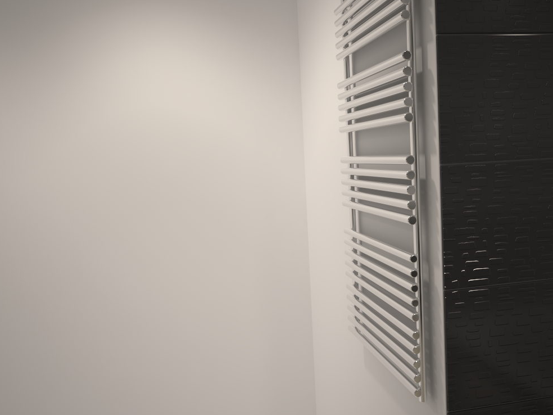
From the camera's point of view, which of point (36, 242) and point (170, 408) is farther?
point (170, 408)

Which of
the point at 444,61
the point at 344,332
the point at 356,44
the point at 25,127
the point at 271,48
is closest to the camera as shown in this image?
the point at 444,61

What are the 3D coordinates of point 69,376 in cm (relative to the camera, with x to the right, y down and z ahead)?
(-88, 72, 214)

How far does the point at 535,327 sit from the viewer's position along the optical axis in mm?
1170

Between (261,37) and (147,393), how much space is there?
1641mm

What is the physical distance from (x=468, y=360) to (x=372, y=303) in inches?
12.8

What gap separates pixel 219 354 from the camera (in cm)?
226

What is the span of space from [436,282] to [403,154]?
1.08ft

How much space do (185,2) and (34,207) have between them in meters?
1.06

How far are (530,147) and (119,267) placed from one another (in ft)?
5.42

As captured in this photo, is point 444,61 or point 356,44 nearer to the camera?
point 444,61

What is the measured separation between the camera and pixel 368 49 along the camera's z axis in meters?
1.43

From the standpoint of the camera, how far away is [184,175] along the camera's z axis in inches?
84.8

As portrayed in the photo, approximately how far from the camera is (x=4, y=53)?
197 cm

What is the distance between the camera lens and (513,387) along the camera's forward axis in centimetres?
117

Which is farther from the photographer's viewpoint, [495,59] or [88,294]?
[88,294]

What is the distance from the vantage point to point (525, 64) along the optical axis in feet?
3.62

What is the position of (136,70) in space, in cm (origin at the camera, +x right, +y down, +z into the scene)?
(-59, -58, 207)

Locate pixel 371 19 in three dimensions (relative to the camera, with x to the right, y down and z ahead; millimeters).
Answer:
(243, -481, 1263)

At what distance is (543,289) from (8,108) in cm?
198

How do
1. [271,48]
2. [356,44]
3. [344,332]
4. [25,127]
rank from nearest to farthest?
[356,44]
[344,332]
[25,127]
[271,48]

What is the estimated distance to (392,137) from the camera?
1.31 meters

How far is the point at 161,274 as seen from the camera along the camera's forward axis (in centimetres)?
217
